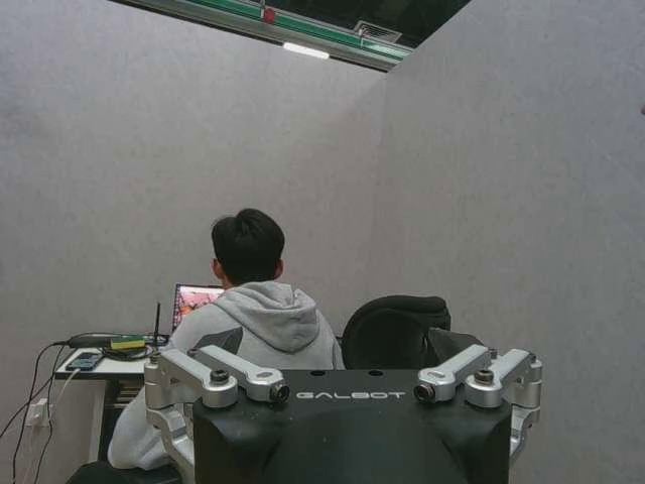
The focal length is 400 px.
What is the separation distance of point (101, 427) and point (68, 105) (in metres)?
1.325

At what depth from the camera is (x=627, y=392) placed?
33.10 inches

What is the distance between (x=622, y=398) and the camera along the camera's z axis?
2.782 ft

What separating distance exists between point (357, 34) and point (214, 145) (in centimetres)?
267.2

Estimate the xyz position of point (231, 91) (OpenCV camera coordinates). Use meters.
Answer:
(-0.415, -0.730, 1.872)

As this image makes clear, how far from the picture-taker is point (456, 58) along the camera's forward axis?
1.534 metres

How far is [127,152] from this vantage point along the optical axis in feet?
5.722

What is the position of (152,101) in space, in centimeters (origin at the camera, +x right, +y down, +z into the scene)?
(-74.8, -64.7, 177.1)

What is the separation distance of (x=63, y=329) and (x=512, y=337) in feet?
5.701

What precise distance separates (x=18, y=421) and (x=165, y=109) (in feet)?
4.822

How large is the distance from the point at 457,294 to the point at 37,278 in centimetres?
168.6

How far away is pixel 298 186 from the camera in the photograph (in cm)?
197.4

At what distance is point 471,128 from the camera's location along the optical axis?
140.2 cm

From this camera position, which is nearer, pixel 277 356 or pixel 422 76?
pixel 277 356

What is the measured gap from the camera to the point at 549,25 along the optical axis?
1129 mm

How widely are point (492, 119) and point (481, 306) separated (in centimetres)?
61.7

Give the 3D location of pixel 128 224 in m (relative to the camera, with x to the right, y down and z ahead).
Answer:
(-0.845, -0.091, 1.749)

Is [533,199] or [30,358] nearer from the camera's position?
[533,199]

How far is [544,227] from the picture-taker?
3.520ft

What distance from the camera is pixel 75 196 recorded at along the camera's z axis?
168.5cm
